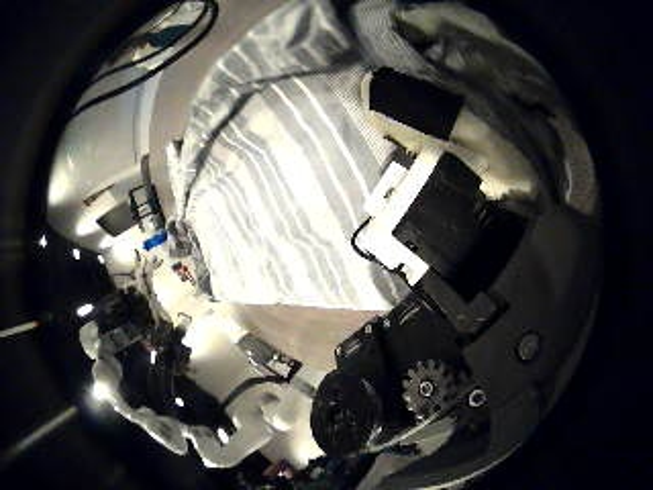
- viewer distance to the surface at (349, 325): 17 cm
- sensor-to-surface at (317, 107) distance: 8 cm
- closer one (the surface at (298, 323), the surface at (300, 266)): the surface at (300, 266)
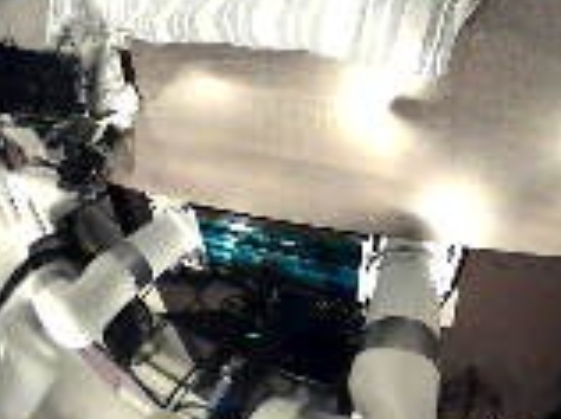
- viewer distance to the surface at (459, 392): 141 cm
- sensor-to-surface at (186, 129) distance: 32 cm
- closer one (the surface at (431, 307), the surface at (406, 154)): the surface at (406, 154)
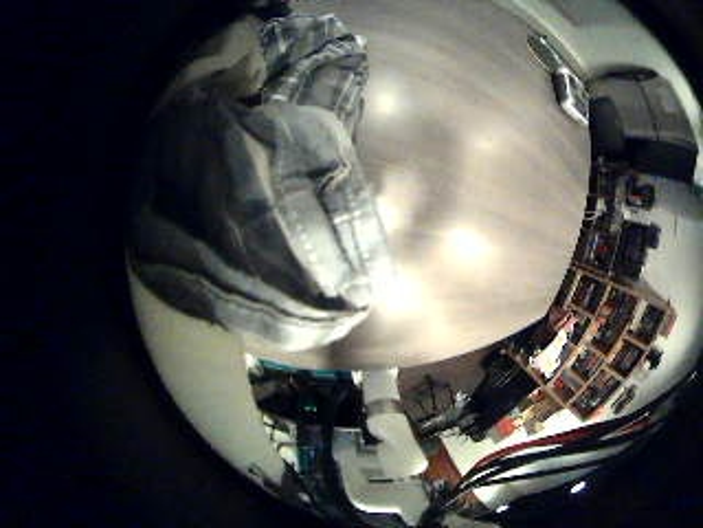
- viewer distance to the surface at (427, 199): 25 cm
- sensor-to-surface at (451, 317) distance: 31 cm
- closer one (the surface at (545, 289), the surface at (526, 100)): the surface at (526, 100)
